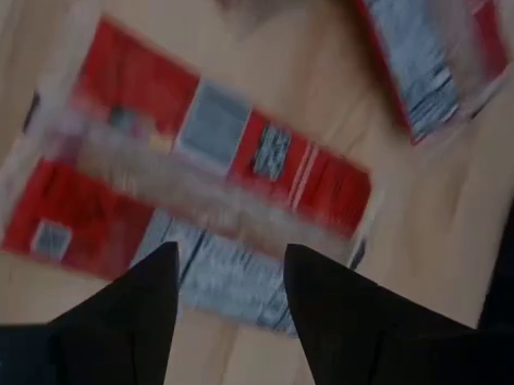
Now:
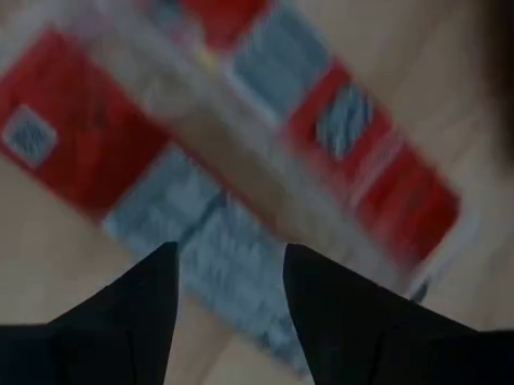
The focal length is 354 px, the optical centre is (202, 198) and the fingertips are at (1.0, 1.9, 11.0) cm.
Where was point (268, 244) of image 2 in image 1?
[245, 255]
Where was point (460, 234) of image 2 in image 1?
[375, 200]
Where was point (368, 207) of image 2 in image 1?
[306, 204]
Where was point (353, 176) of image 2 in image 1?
[289, 187]
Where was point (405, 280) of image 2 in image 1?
[347, 248]
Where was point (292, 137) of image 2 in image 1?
[237, 176]
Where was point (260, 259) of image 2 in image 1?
[243, 267]
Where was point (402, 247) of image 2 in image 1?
[338, 225]
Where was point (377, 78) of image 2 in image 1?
[286, 108]
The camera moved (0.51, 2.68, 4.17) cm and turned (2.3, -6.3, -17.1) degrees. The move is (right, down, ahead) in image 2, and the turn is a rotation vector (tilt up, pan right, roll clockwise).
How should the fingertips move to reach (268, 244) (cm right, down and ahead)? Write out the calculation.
Same point in image 1: (245, 255)
Lens distortion: small
With the camera's turn undone = (245, 255) rotated by (-2.3, 6.3, 17.1) degrees = (264, 287)
Disparity in y = 287 - 244 = 43 px
Pixels from centre = 287 - 198 = 89 px
Depth = (focal length · move down - pixels from centre · move ahead) / disparity = (354 · 2.68 - 89 · 4.17) / 43 = (948.72 - 371.13) / 43 = 577.59 / 43 = 13.4 cm
Right of the camera = (x - centre x) · depth / focal length = (268 - 202) · 13.4 / 354 = 2.5 cm
Down from the camera = (y - centre y) · depth / focal length = (244 - 198) · 13.4 / 354 = 1.7 cm
From the fingertips = (right, down, depth) - fingertips = (2.5, 1.7, 13.4) - (1.0, 1.9, 11.0) = (1.5, -0.2, 2.4) cm
If I closed now, would that point be between the fingertips? no
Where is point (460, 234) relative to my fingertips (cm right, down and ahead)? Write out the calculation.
Same point in image 1: (375, 200)
Lens distortion: small
With the camera's turn undone = (375, 200) rotated by (-2.3, 6.3, 17.1) degrees = (415, 275)
Disparity in x = 415 - 460 = -45 px
Pixels from centre = 415 - 202 = 213 px
Depth = (focal length · move right - pixels from centre · move ahead) / disparity = (354 · 0.51 - 213 · 4.17) / (-45) = (180.54 - 888.21) / (-45) = -707.67 / (-45) = 15.7 cm
Right of the camera ≈ 11.6 cm
Down from the camera ≈ 1.6 cm
From the fingertips = (right, down, depth) - fingertips = (11.6, 1.6, 15.7) - (1.0, 1.9, 11.0) = (10.6, -0.3, 4.7) cm
If I closed now, would that point be between the fingertips? no
